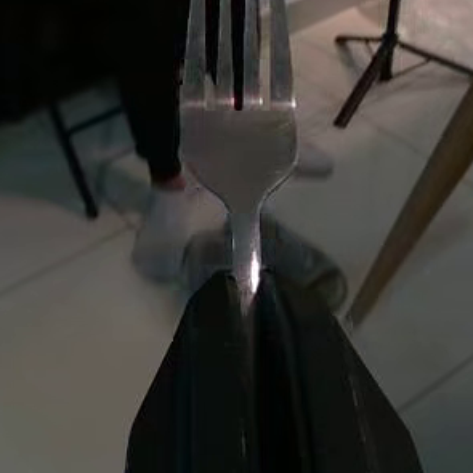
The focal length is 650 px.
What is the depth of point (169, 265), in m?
1.069
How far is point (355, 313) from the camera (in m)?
0.957
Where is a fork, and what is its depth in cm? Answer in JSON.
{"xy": [239, 149], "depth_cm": 12.3}
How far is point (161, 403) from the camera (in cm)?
7.5
